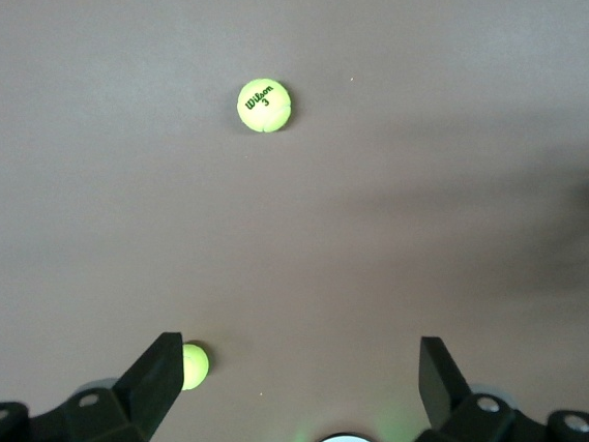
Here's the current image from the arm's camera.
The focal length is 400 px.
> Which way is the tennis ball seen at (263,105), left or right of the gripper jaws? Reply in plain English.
With respect to the fingers, the tennis ball seen at (263,105) is located on the left.
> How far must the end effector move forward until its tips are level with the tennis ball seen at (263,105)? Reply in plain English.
The forward distance from the fingertips along the approach axis to the tennis ball seen at (263,105) is 34.8 cm.
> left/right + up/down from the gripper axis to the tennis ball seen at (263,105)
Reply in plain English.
The sideways and vertical offset from the gripper's axis to the tennis ball seen at (263,105) is 6.9 cm to the left and 15.9 cm up.
